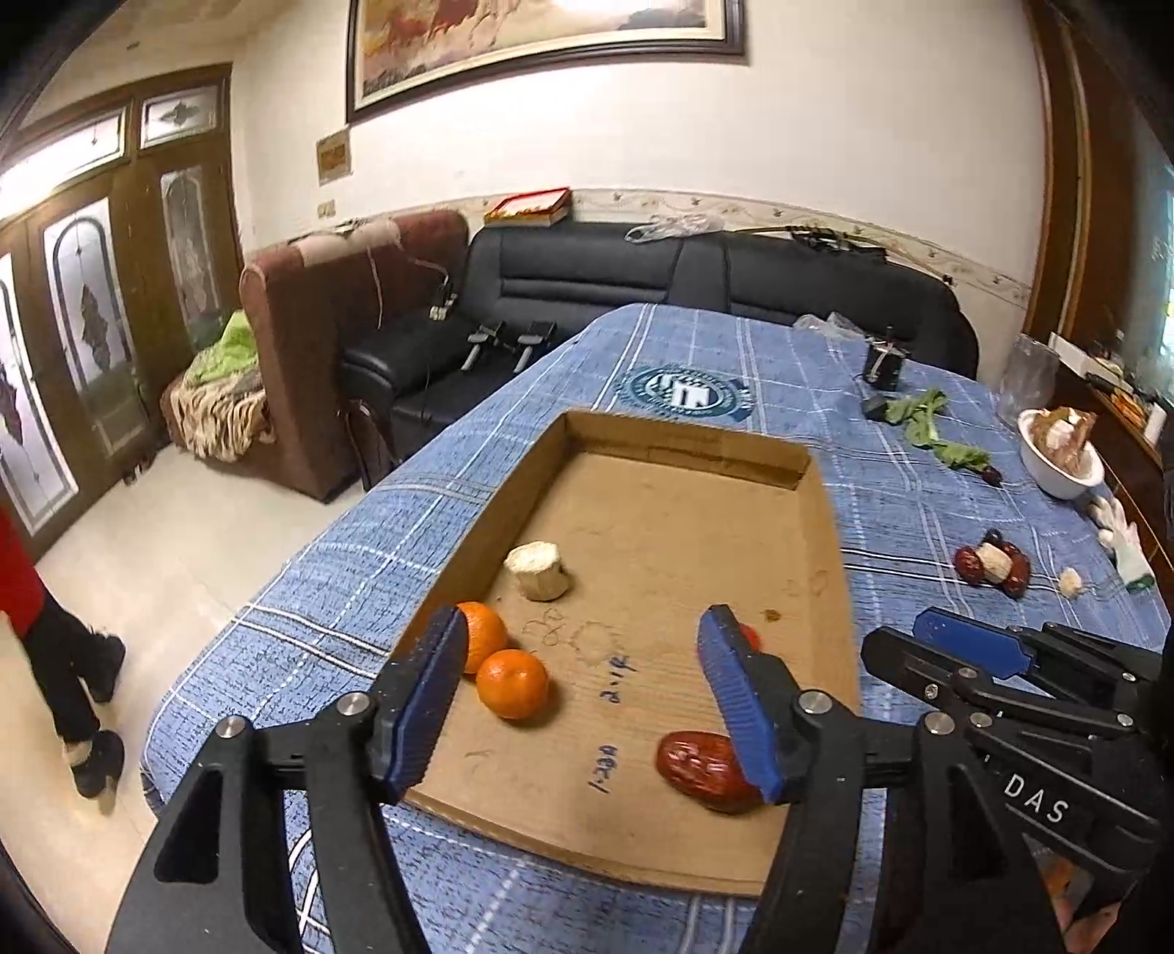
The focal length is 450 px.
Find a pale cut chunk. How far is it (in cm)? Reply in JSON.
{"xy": [538, 571], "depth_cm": 24.1}
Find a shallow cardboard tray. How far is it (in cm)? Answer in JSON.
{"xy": [683, 448], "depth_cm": 35.2}
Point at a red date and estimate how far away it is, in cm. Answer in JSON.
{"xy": [701, 767], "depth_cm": 15.2}
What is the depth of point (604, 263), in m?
1.355
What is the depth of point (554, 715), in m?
0.195
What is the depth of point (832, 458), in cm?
37.5
